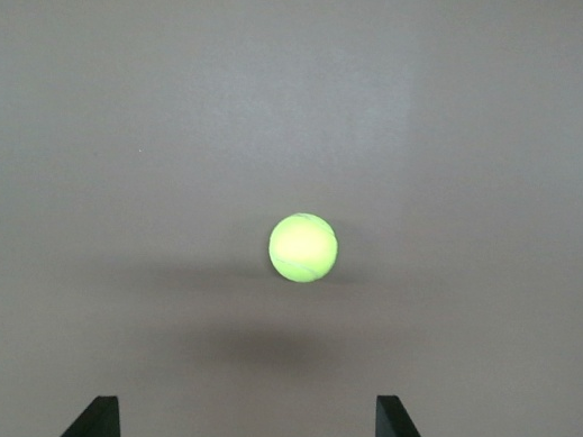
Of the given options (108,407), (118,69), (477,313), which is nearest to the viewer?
(108,407)

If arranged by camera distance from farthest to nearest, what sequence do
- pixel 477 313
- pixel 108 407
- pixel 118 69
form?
pixel 477 313 > pixel 118 69 > pixel 108 407

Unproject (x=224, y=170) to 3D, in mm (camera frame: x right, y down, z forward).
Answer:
(-69, -49, 445)

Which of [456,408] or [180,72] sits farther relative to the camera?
[456,408]

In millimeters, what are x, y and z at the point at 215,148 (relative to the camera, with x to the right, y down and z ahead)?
(-78, -70, 443)

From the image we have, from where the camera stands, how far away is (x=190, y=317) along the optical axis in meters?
0.455

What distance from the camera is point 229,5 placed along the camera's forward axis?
0.432 meters

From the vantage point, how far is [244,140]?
1.454ft

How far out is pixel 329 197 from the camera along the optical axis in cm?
45.0

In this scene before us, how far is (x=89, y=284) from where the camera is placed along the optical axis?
449mm

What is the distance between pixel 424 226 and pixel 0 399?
49.5 centimetres

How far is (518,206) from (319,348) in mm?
254

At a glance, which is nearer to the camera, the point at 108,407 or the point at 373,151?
the point at 108,407

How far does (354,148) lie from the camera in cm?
44.7

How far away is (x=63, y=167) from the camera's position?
0.440 metres

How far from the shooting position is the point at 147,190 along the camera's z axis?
0.444m

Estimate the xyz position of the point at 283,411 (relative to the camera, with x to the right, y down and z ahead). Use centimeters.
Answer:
(-0.9, 21.1, 46.5)

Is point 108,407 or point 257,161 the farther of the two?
point 257,161

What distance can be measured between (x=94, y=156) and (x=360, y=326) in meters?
0.327

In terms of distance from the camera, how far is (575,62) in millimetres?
446

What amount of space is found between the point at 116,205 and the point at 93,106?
101 millimetres

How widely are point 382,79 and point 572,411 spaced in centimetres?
41.3

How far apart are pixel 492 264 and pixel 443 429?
0.189 metres
